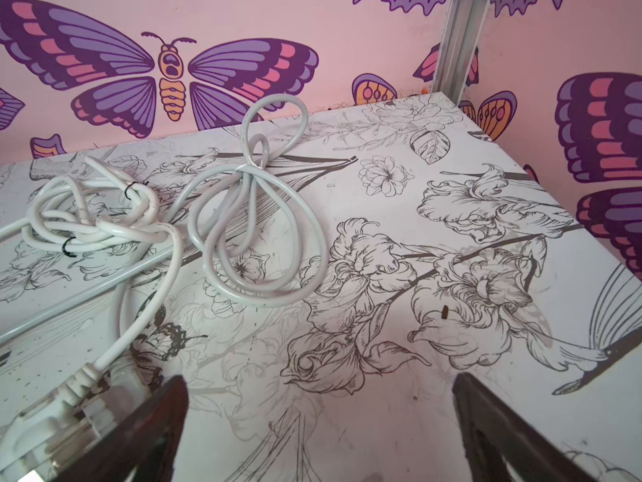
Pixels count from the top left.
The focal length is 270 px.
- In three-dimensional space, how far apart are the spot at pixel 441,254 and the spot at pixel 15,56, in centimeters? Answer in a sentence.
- The Euclidean distance from the spot at pixel 441,254 to the spot at pixel 15,56 measures 52.6 centimeters.
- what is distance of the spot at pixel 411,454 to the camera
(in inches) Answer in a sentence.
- The spot at pixel 411,454 is at a depth of 5.8 inches.
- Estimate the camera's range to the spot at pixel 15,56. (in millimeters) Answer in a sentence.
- From where the picture was taken, the spot at pixel 15,56 is about 320 millimeters away.
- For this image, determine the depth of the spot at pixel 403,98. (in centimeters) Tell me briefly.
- The depth of the spot at pixel 403,98 is 39.7 centimeters.
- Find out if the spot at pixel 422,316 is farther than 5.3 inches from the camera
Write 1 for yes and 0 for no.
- 1
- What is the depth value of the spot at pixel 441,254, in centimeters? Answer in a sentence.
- The spot at pixel 441,254 has a depth from the camera of 22.5 centimeters.
